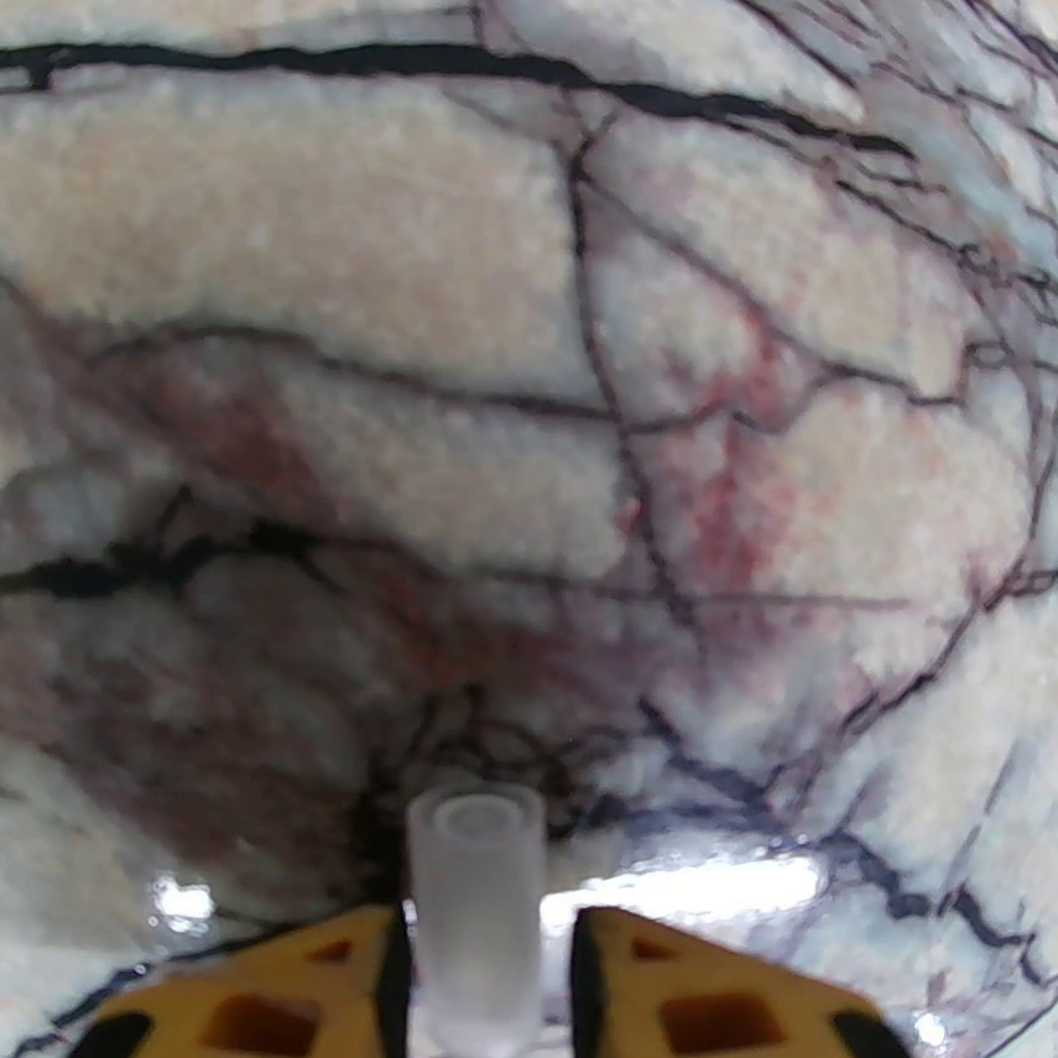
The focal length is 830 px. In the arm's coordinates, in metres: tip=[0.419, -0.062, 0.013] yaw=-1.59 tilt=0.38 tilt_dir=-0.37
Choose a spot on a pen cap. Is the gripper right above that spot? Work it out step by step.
Pen cap: pixel (474, 911)
Where the gripper would land: (450, 909)
Error right in the picture ~ 0.002 m
Error up in the picture ~ 0.002 m
Picture right, in the arm's axes = (cos(yaw), sin(yaw)) = (cos(-1.59), sin(-1.59)) = (-0.019, -1.000)
Picture up, in the arm's axes = (-sin(yaw), cos(yaw)) = (1.000, -0.019)
Move = error right * picture right + error up * picture up = 0.002 * (-0.019, -1.000) + 0.002 * (1.000, -0.019) = (0.002, -0.002) m
New position = tip + move = (0.419, -0.062) + (0.002, -0.002) = (0.421, -0.064) m
Distance to move = sqrt(0.002**2 + (-0.002)**2) = 0.003 m
Lined up (within 0.02 m)? 0.003 < 0.02, so yes
